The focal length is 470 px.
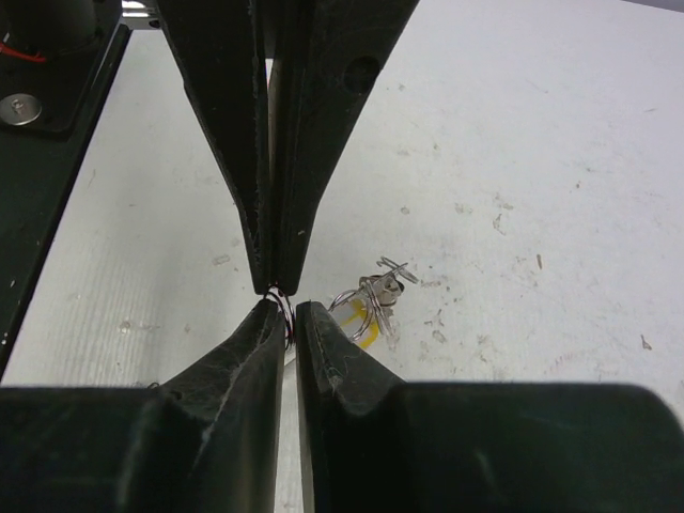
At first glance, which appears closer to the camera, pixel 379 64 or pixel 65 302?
pixel 379 64

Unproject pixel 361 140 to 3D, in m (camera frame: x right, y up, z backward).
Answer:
(0.015, 0.096, -0.386)

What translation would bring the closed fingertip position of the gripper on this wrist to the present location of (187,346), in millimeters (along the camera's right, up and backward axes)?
(-76, -36, -123)

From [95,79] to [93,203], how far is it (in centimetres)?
11.8

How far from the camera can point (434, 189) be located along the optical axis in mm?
379

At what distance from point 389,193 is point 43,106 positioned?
0.873 feet

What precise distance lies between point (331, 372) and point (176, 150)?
29.6 centimetres

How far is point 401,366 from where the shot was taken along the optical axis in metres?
0.301

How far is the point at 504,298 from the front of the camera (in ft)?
1.133

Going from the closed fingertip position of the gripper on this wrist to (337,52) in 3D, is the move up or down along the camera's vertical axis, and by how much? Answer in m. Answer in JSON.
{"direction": "up", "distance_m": 0.060}

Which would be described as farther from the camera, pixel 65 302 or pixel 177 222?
pixel 177 222

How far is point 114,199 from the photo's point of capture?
30.5 cm

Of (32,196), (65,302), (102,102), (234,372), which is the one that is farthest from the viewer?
(102,102)

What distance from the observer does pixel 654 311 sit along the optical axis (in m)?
0.375

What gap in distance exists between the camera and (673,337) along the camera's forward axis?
0.367 meters

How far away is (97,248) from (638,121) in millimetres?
515

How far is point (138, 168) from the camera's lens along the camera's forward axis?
321mm

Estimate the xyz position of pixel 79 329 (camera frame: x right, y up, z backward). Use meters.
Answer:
(-0.155, -0.043, -0.259)

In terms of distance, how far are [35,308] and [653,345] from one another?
1.384 feet

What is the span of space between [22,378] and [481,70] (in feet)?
1.525

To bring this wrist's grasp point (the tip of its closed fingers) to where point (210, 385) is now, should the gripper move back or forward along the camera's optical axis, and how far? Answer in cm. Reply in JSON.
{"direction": "back", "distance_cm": 7.0}

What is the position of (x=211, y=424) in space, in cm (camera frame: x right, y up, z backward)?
(-1.4, -1.8, -4.8)

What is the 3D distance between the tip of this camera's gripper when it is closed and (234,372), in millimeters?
63

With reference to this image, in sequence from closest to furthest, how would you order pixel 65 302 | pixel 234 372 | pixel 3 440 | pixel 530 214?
pixel 3 440, pixel 234 372, pixel 65 302, pixel 530 214

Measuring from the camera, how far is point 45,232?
28.0 cm

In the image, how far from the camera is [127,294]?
27.7cm
